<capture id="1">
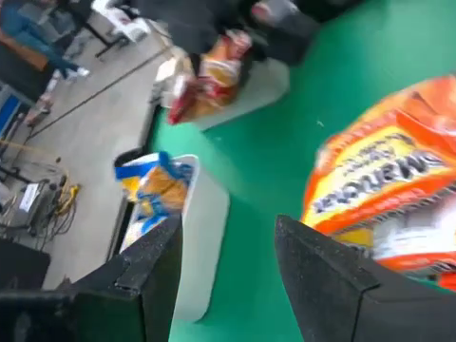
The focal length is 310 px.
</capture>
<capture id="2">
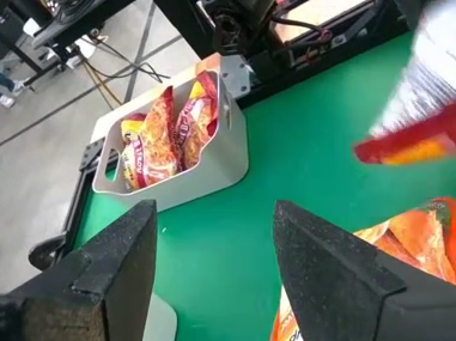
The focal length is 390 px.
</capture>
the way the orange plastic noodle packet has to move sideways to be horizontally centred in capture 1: left.
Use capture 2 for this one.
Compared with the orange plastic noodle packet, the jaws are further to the right in the image.
